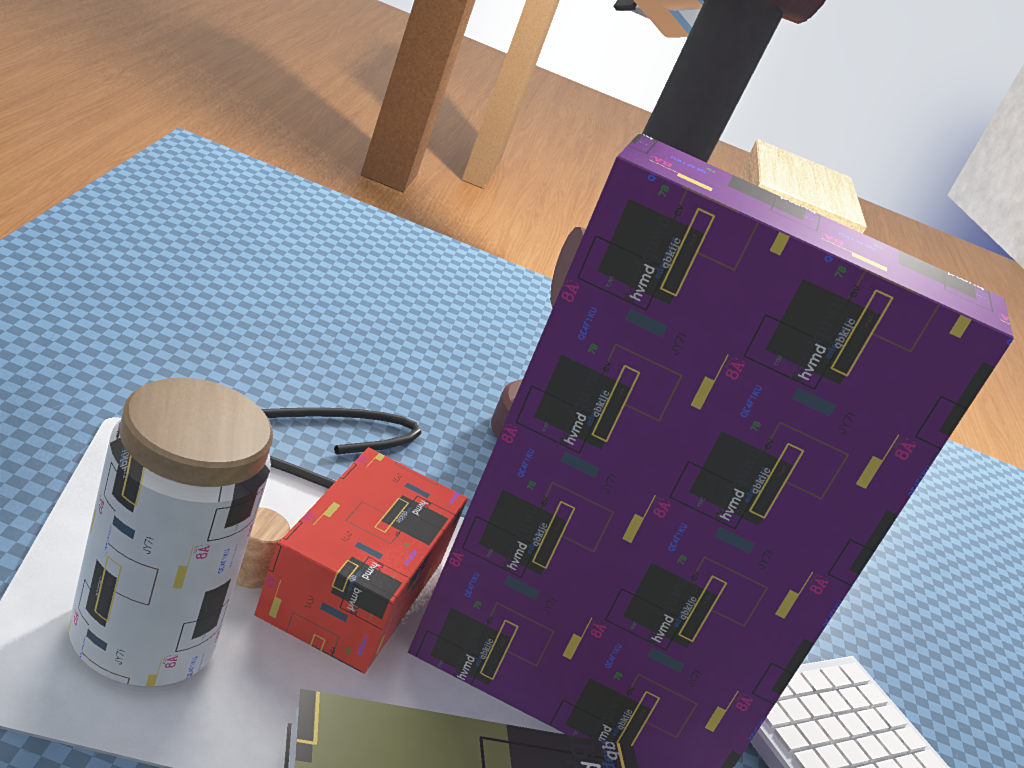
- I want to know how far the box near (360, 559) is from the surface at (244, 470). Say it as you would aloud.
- Thirteen centimetres.
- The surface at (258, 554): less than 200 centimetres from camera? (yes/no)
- Yes.
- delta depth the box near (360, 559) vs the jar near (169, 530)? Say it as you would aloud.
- Eleven centimetres.
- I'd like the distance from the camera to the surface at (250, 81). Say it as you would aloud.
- Three hundred sixty-six centimetres.
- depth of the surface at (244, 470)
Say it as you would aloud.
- Fifty-five centimetres.
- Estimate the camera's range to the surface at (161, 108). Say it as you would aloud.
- Three hundred twenty-four centimetres.
